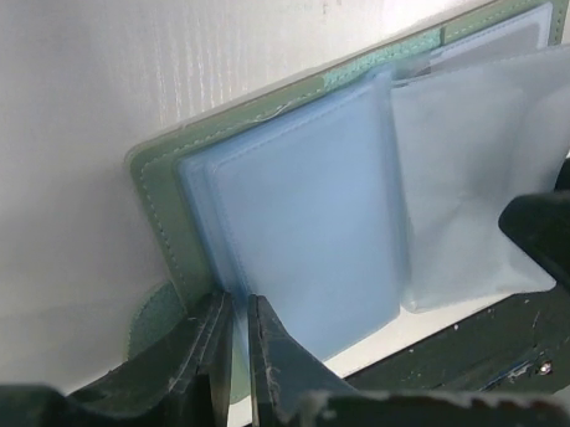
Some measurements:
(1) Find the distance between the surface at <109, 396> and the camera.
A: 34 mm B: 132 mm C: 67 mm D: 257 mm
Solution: C
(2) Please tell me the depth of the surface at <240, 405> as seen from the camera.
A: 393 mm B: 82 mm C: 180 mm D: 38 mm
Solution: C
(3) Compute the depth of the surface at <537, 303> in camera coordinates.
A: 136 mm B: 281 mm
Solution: B
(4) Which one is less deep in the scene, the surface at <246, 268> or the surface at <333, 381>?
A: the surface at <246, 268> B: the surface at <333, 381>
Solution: B
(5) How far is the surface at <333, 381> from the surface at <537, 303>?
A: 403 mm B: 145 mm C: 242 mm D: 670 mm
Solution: C
